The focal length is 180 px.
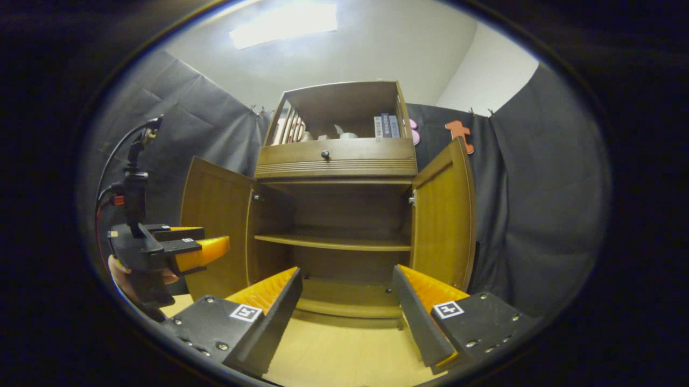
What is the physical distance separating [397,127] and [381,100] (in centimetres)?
19.8

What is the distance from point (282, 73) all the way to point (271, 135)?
1.806 meters

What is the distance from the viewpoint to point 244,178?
0.496 meters

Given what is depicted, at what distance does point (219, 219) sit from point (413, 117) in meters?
1.180

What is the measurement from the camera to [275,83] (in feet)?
5.461

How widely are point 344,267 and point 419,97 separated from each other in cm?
264.0

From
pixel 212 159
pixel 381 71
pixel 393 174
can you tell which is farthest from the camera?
pixel 381 71

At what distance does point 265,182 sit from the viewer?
54.8cm

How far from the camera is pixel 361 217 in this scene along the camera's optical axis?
2.549 ft

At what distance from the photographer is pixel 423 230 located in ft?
1.184

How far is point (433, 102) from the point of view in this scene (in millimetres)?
2034

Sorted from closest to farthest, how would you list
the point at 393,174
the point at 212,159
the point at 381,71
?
1. the point at 393,174
2. the point at 212,159
3. the point at 381,71

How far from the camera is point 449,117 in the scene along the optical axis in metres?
0.906

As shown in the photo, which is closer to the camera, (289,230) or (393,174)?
(393,174)

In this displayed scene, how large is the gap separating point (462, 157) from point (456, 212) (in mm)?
90

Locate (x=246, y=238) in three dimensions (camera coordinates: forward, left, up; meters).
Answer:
(0.497, 0.335, -0.156)

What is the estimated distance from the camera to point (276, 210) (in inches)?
26.84

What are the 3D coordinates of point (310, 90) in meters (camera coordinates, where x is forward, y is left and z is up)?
(0.693, 0.177, 0.613)

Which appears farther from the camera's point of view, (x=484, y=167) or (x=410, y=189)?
(x=484, y=167)

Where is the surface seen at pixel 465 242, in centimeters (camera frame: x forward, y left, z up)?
(17.9, -15.8, -6.7)

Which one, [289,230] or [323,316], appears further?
[289,230]

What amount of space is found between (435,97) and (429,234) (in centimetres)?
267.2

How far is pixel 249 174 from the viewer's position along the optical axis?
93.7 cm
